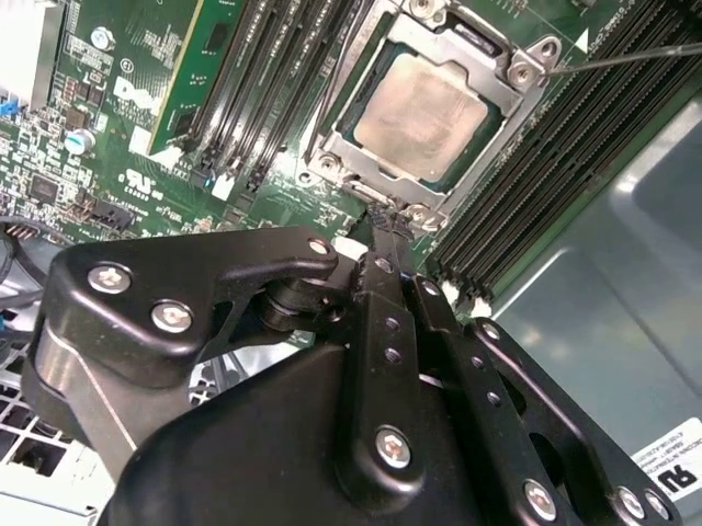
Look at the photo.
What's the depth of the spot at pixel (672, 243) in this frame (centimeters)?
15.7 cm.
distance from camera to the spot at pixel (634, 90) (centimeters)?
17.1 cm.
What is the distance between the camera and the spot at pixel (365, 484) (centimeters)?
5.7 cm.
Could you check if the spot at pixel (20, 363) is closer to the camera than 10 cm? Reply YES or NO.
NO.
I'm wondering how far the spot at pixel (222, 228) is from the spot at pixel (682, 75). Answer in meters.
0.204 m.
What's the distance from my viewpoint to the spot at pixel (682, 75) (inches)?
6.6 in.
